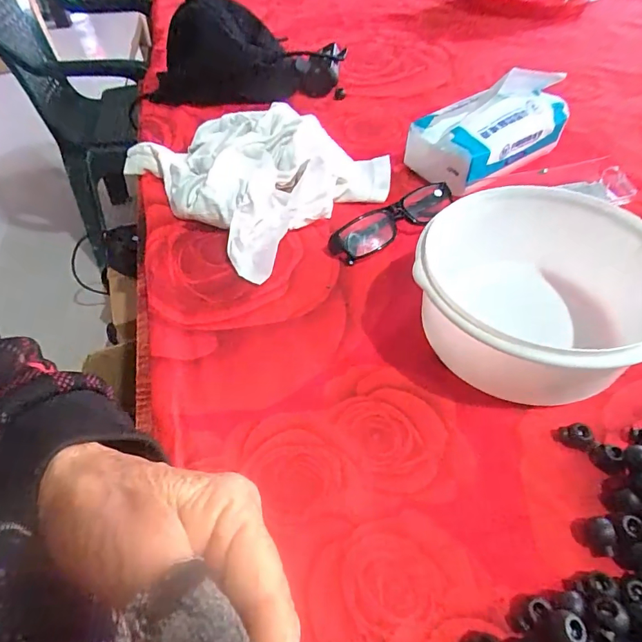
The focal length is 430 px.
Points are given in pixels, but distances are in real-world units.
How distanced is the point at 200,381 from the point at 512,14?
1.007m

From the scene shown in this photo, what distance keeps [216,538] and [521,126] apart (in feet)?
1.554

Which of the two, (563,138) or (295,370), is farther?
(563,138)

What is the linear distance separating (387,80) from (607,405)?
601 mm

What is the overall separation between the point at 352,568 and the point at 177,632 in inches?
5.01

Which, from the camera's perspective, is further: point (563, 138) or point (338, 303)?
point (563, 138)

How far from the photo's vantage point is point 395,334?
34.7 centimetres

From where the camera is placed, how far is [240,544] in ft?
0.531

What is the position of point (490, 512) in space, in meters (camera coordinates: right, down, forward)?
(0.101, 0.114, 0.259)

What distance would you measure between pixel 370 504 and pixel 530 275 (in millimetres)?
239

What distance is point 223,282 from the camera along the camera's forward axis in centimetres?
38.8

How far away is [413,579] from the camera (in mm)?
238

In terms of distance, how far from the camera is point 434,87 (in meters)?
0.644

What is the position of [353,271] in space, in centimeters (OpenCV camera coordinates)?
(3.0, -4.5, 39.9)

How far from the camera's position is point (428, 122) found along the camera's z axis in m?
0.466

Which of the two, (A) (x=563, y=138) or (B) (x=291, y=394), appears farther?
(A) (x=563, y=138)

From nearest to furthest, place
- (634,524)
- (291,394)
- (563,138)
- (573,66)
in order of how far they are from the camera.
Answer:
(634,524) → (291,394) → (563,138) → (573,66)

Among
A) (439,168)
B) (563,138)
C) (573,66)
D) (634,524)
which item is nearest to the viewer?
(634,524)

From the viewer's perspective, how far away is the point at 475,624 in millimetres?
225

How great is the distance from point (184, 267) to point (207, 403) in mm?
150

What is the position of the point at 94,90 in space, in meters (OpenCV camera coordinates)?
(-0.558, -0.567, 1.071)

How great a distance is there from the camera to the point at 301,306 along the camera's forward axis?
0.372 meters

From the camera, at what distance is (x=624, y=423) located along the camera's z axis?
0.292 m
